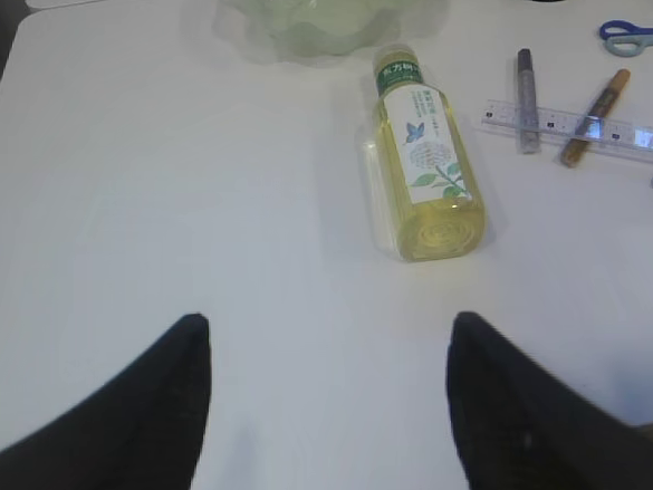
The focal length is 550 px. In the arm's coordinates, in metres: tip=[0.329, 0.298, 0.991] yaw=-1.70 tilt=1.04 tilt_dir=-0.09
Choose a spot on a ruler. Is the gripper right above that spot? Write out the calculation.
Ruler: pixel (614, 137)
Spot straight below the gripper: below the picture
Error right in the picture: about 0.228 m
Error up in the picture: about 0.281 m
Picture right, in the arm's axes = (cos(yaw), sin(yaw)) = (cos(-1.70), sin(-1.70)) = (-0.129, -0.992)
Picture up, in the arm's axes = (-sin(yaw), cos(yaw)) = (0.992, -0.129)
Move = error right * picture right + error up * picture up = 0.228 * (-0.129, -0.992) + 0.281 * (0.992, -0.129) = (0.249, -0.262) m
Goal = tip + move = (0.329, 0.298) + (0.249, -0.262) = (0.578, 0.036) m
Distance to move = sqrt(0.249^2 + (-0.262)^2) = 0.361 m
Lined up (within 0.02 m)? 0.361 >= 0.02, so no
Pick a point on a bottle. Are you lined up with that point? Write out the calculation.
Bottle: pixel (431, 185)
Spot straight below the gripper: below the picture
Error right in the picture: about 0.063 m
Error up in the picture: about 0.195 m
Picture right, in the arm's axes = (cos(yaw), sin(yaw)) = (cos(-1.70), sin(-1.70)) = (-0.129, -0.992)
Picture up, in the arm's axes = (-sin(yaw), cos(yaw)) = (0.992, -0.129)
Move = error right * picture right + error up * picture up = 0.063 * (-0.129, -0.992) + 0.195 * (0.992, -0.129) = (0.185, -0.088) m
Goal = tip + move = (0.329, 0.298) + (0.185, -0.088) = (0.514, 0.210) m
Distance to move = sqrt(0.185^2 + (-0.088)^2) = 0.205 m
Lined up (within 0.02 m)? 0.205 >= 0.02, so no
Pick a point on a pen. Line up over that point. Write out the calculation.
Pen: pixel (530, 141)
Spot straight below the gripper: below the picture
Error right in the picture: about 0.163 m
Error up in the picture: about 0.284 m
Picture right, in the arm's axes = (cos(yaw), sin(yaw)) = (cos(-1.70), sin(-1.70)) = (-0.129, -0.992)
Picture up, in the arm's axes = (-sin(yaw), cos(yaw)) = (0.992, -0.129)
Move = error right * picture right + error up * picture up = 0.163 * (-0.129, -0.992) + 0.284 * (0.992, -0.129) = (0.261, -0.198) m
Goal = tip + move = (0.329, 0.298) + (0.261, -0.198) = (0.590, 0.100) m
Distance to move = sqrt(0.261^2 + (-0.198)^2) = 0.328 m
Lined up already (within 0.02 m)? 0.328 >= 0.02, so no
